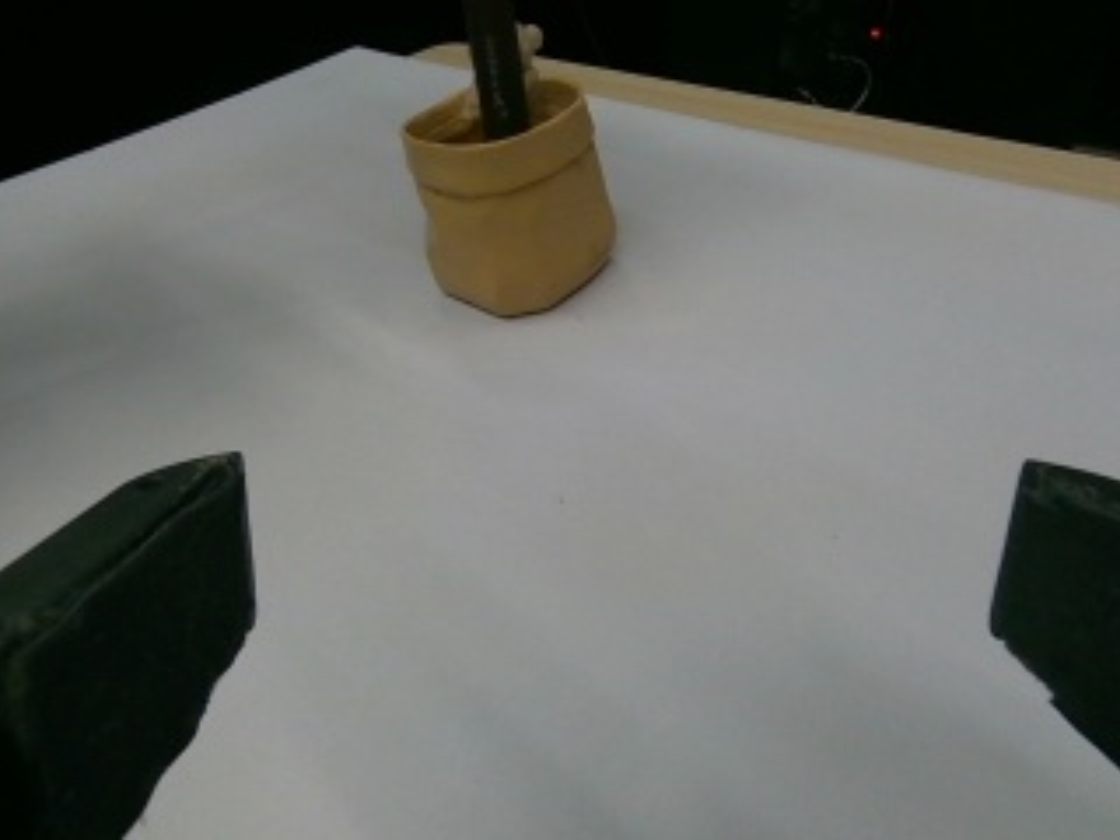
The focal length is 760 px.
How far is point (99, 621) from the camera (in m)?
0.062
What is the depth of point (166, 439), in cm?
30.0
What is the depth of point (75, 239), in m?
0.455
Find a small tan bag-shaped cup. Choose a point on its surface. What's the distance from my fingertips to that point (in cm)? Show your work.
Where the fingertips would meet: pixel (605, 464), depth ≈ 11.2 cm
Small tan bag-shaped cup: pixel (523, 229), depth ≈ 30.0 cm
Forward = object depth - fingertip depth = 30.0 - 11.2 = 18.8 cm
Right of the fingertips ≈ -1.7 cm
Down from the fingertips ≈ -8.2 cm
Straight-line distance = √(forward² + right² + down²) = √(18.8² + (-1.7)² + (-8.2)²) = 20.6 cm
